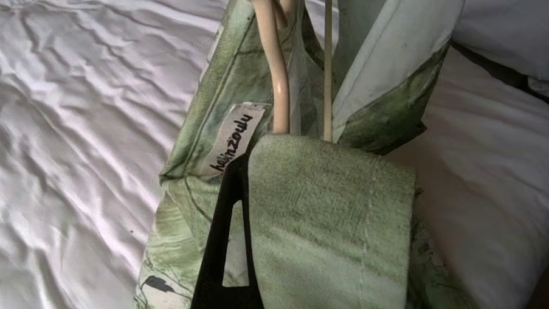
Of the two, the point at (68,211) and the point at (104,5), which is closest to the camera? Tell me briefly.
The point at (68,211) sits closer.

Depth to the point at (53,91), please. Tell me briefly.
Maybe 0.495 m.

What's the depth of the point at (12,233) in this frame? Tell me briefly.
The point at (12,233) sits about 0.384 m away.

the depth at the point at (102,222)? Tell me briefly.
Maybe 0.411 m.

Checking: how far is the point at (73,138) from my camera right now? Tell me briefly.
I'd say 0.462 m.

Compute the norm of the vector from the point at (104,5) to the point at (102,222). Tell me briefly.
Around 0.364 m.

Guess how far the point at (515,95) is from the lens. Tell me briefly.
It's about 0.611 m away.

